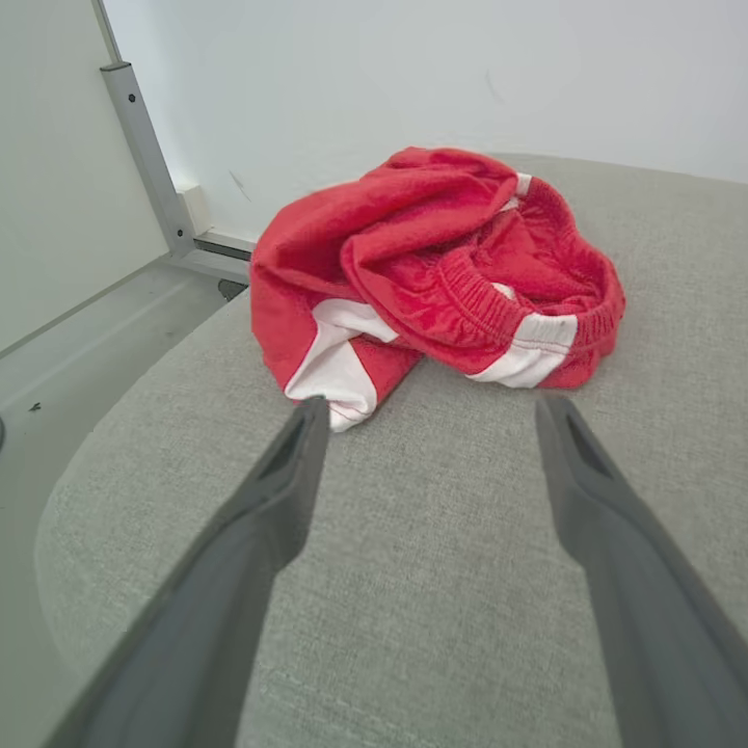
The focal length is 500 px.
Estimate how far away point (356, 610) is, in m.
0.180
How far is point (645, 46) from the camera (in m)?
0.535
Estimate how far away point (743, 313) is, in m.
0.265
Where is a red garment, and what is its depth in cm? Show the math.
Pixel: (428, 261)
Edges: (252, 312), (595, 248)
Apparent span = √((595 − 252)² + (312 − 248)²) = 349 px
Physical span ≈ 17.9 cm
Distance from the camera = focal length × physical span / apparent span = 500 × 17.9 / 349 = 25.6 cm
